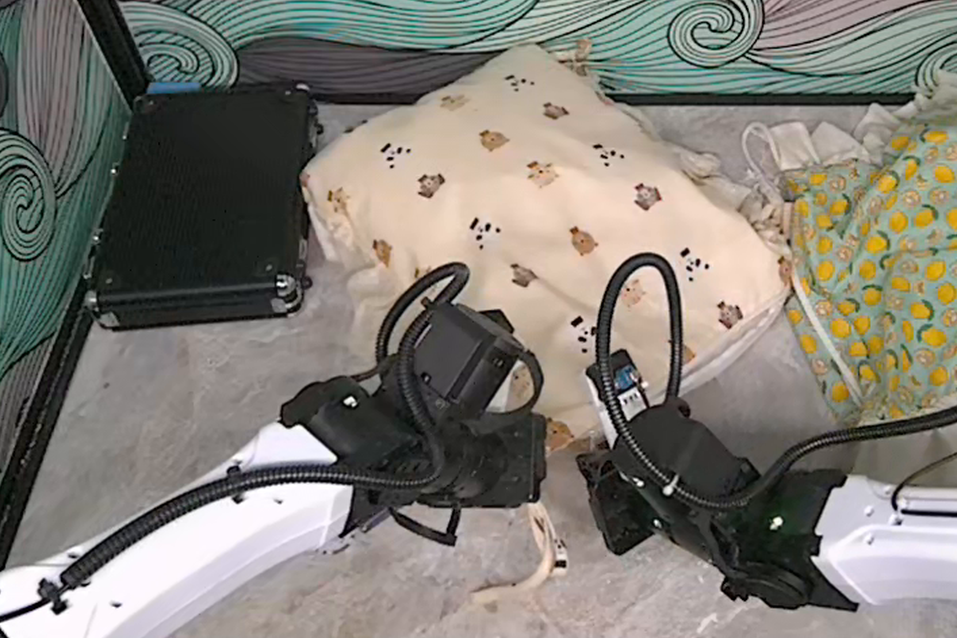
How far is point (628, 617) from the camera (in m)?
0.84
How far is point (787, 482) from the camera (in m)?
0.66
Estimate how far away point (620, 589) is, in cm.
85.6
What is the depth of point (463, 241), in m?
0.96
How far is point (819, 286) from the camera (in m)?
1.05
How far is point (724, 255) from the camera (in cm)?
100.3
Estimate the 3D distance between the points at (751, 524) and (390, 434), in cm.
25.6
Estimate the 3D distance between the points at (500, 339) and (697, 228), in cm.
39.7
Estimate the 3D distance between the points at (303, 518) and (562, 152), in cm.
55.2
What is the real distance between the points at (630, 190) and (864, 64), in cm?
42.1
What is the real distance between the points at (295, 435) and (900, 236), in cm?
71.7
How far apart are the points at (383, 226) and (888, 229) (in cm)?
53.6
